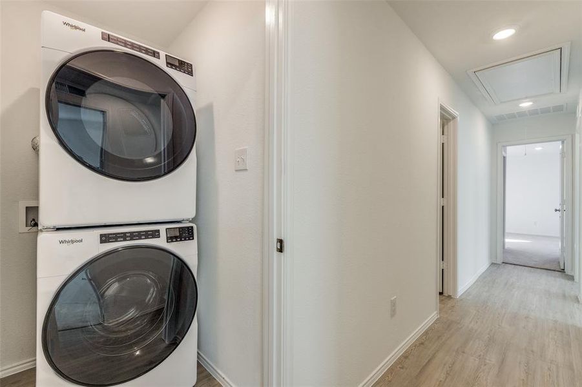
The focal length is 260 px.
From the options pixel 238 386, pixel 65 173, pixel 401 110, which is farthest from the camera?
pixel 401 110

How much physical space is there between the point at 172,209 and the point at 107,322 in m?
0.56

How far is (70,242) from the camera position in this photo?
1.05 meters

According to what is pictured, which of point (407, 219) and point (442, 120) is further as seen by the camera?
point (442, 120)

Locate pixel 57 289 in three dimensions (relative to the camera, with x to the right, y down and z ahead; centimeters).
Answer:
(-92, 38, 102)

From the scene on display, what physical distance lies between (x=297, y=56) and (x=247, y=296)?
1.15m

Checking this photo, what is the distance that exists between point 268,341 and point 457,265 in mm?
2545

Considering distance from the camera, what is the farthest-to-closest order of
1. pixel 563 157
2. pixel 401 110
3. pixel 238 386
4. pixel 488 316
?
pixel 563 157
pixel 488 316
pixel 401 110
pixel 238 386

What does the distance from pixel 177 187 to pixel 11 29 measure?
1.43 m

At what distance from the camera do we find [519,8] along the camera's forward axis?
173 centimetres

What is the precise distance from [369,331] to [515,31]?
2.44 m

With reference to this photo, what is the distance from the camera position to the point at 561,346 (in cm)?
196

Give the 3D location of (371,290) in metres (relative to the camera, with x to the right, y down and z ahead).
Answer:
(0.48, 0.58, 1.54)

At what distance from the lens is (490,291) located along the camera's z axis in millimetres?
3055

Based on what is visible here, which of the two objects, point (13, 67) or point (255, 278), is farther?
point (13, 67)

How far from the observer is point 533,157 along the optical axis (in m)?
7.53

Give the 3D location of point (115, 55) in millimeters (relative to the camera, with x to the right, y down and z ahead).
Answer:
(-792, -625, 1160)

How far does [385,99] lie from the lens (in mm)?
1665

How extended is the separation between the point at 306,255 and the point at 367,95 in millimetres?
999

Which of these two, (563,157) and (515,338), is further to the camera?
(563,157)

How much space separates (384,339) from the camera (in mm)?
1654

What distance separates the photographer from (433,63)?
2307mm

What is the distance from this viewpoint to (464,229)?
10.0 ft
